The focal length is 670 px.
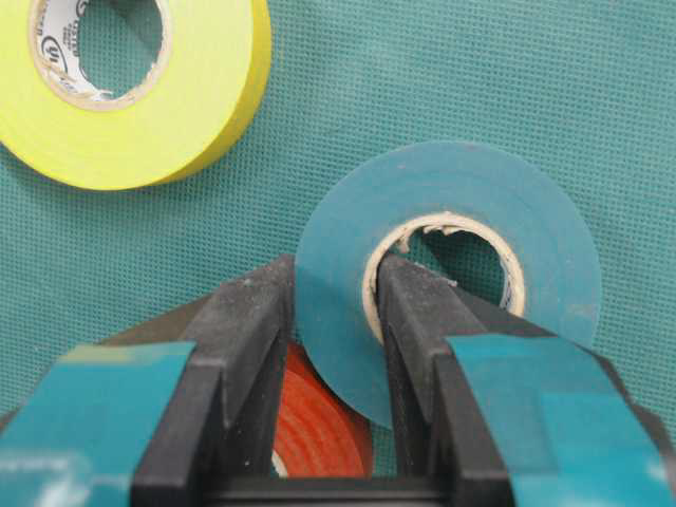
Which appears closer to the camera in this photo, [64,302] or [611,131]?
[611,131]

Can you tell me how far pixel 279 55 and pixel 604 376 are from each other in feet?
0.399

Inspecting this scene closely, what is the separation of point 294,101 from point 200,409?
111mm

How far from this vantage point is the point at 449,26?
0.542ft

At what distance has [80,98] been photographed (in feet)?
0.537

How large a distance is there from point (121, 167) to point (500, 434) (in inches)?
4.79

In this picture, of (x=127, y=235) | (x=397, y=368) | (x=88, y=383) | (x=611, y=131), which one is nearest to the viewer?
(x=88, y=383)

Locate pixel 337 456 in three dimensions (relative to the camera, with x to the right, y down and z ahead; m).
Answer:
(0.002, 0.051, 0.164)

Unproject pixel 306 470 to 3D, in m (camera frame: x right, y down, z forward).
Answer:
(-0.005, 0.055, 0.166)

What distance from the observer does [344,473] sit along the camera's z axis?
16.5 cm

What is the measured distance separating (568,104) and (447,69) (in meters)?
0.031

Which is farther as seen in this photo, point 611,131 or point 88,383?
point 611,131

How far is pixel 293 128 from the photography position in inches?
6.89

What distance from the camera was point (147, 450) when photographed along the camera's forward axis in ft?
0.228

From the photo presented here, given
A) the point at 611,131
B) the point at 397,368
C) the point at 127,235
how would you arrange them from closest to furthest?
the point at 397,368 < the point at 611,131 < the point at 127,235

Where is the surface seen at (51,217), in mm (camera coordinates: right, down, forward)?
(-78, -9, 188)

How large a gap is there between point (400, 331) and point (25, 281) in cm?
12.3

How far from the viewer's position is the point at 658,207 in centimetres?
16.3

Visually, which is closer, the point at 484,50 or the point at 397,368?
the point at 397,368

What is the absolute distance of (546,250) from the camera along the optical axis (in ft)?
0.465

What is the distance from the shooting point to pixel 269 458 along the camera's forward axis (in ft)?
0.450

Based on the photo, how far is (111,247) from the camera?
187 millimetres
